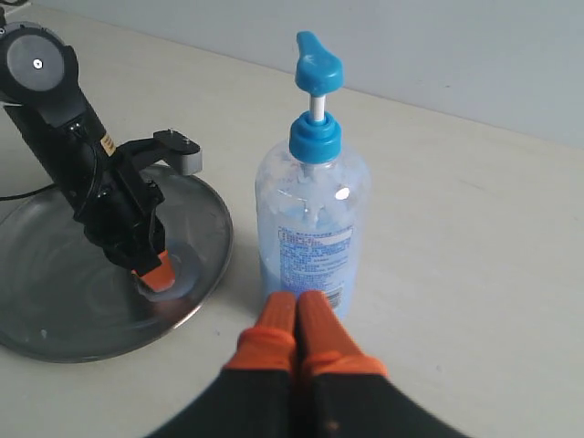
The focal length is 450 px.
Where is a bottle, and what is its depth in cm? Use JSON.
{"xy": [313, 182], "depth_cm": 30.7}
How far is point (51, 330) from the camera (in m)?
0.43
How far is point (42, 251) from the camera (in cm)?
49.2
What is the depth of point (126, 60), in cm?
76.8
